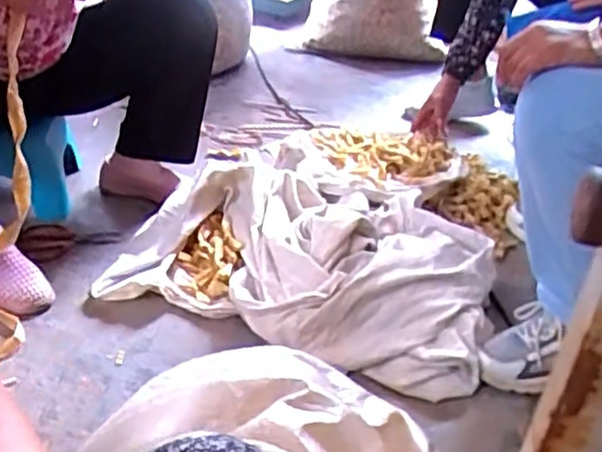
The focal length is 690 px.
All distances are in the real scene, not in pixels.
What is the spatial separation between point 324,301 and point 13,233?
502 millimetres

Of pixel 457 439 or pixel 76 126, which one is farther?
pixel 76 126

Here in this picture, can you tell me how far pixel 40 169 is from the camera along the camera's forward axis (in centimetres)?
134.6

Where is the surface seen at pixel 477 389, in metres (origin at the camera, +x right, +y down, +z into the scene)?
(0.242, 0.223, 0.929)

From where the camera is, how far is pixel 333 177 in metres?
1.239

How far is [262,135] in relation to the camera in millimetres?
1546

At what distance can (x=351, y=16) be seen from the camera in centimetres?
180.8

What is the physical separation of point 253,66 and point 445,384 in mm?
1395

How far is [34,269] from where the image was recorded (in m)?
1.108

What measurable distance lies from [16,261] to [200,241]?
291 mm

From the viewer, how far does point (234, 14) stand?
74.16 inches

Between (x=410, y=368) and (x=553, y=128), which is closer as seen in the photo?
(x=553, y=128)

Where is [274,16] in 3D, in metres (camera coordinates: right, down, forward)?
(-0.081, -0.648, 2.179)

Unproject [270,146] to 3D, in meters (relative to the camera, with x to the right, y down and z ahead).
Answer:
(-0.067, -0.172, 1.516)

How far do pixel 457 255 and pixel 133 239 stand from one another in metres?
0.563

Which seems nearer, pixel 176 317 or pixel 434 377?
pixel 434 377

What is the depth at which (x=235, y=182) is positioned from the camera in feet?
4.019

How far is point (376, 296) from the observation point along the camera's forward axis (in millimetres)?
955

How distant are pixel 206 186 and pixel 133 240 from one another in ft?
0.521

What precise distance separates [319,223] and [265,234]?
10.8cm

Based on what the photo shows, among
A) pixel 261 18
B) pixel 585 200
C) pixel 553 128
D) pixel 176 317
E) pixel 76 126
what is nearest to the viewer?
pixel 585 200

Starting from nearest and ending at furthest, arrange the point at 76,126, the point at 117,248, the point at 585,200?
1. the point at 585,200
2. the point at 117,248
3. the point at 76,126

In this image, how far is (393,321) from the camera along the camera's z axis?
956 mm
